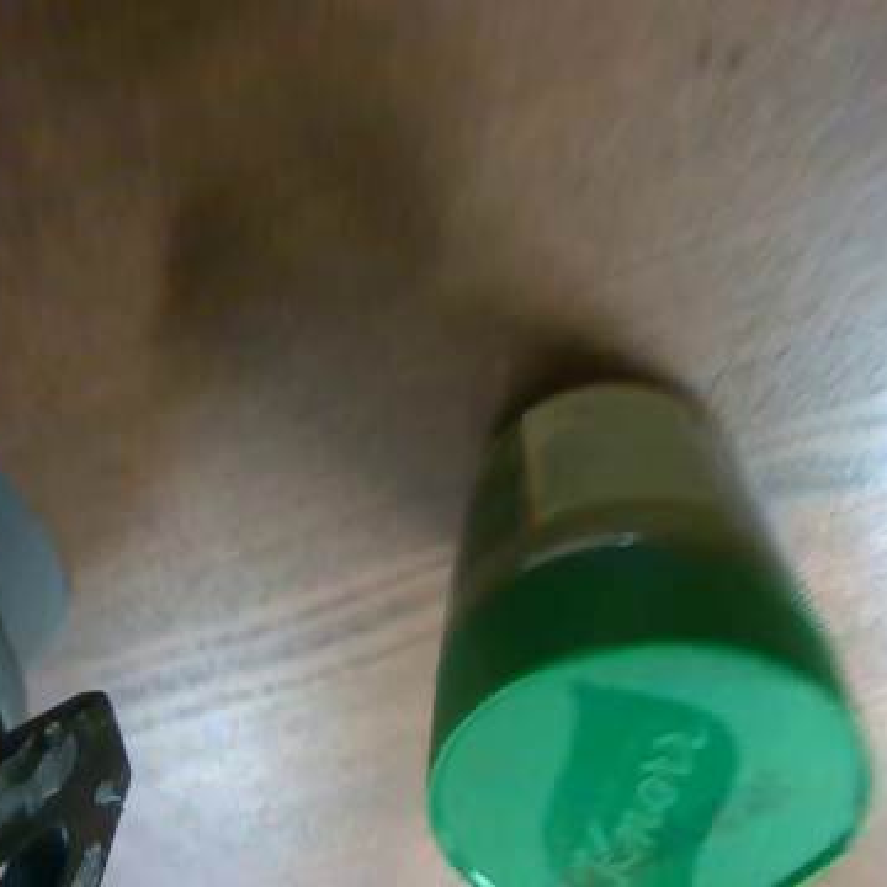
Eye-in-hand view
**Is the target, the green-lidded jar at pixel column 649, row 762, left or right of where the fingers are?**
right

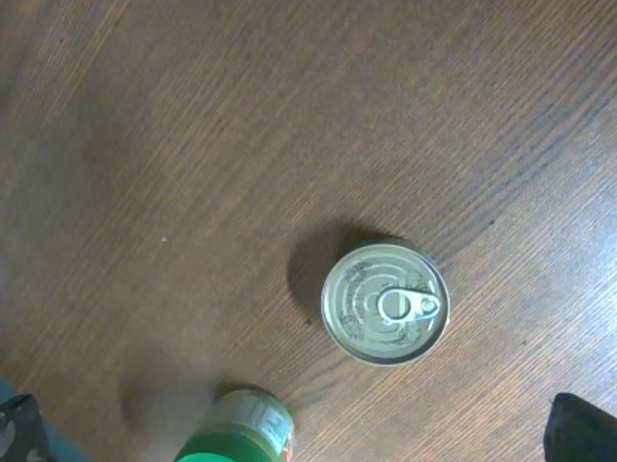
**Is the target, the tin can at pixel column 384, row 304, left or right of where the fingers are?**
right

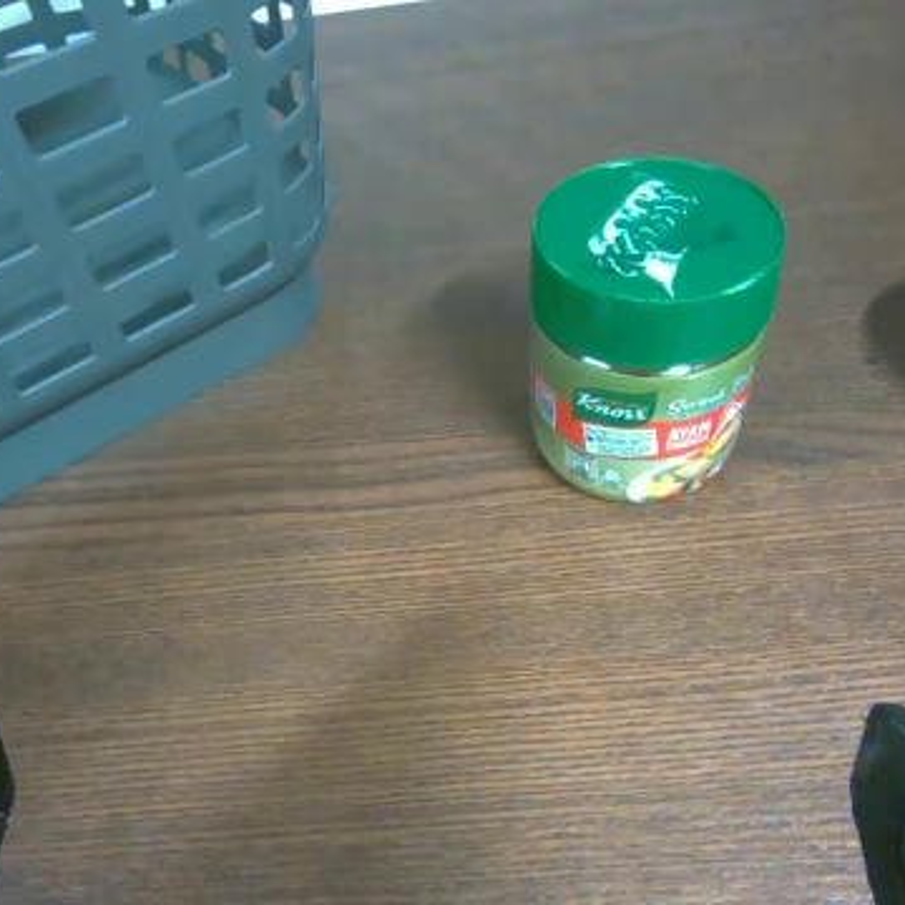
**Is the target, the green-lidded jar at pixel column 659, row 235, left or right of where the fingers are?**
right

